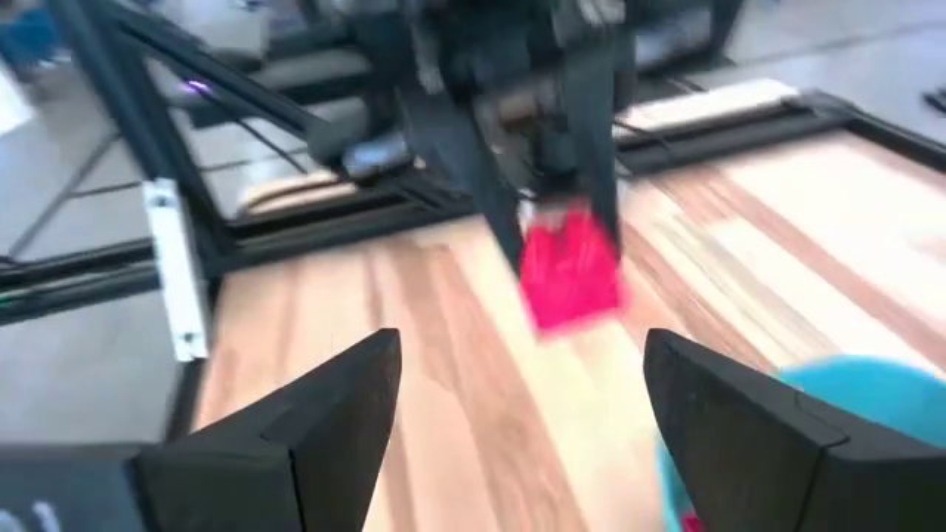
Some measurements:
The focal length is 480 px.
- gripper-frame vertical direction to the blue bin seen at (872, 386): down
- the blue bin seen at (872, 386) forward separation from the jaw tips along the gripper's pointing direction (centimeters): 10.3
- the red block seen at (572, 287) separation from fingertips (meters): 0.059
